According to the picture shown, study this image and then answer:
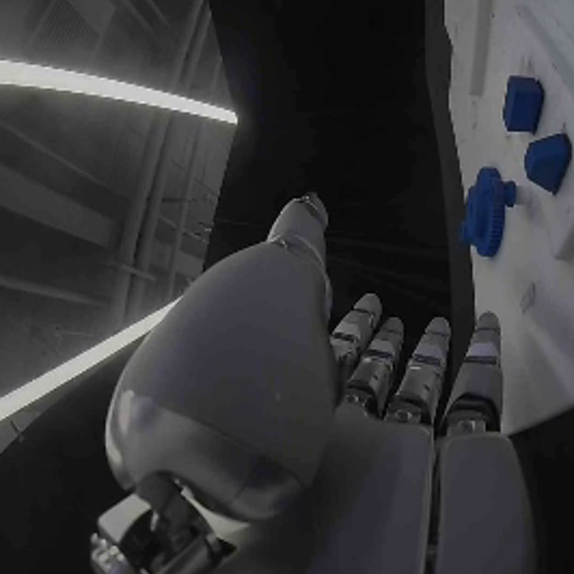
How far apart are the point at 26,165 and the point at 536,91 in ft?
8.328

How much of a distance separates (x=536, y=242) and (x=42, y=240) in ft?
8.710

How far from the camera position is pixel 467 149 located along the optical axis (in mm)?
248

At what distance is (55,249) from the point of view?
1948 mm

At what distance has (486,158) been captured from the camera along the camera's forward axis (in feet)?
0.628

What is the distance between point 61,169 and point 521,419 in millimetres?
2662

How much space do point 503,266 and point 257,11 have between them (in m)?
1.404

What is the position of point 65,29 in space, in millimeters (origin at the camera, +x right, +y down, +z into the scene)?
(-1761, -1539, 1526)

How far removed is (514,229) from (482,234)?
40 millimetres

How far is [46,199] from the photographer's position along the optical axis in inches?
67.55

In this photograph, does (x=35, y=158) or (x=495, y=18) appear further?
(x=35, y=158)

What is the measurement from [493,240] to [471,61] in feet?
0.372

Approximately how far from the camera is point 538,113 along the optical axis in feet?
0.301

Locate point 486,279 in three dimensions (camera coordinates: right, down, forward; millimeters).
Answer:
(154, 1, 200)

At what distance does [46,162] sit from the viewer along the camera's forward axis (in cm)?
169.7

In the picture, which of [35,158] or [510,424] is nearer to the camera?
[510,424]

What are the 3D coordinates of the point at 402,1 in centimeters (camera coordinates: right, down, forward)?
(45.2, -84.1, 84.0)

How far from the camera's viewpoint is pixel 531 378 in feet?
0.379

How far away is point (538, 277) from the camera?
115 mm

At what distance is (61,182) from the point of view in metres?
1.861
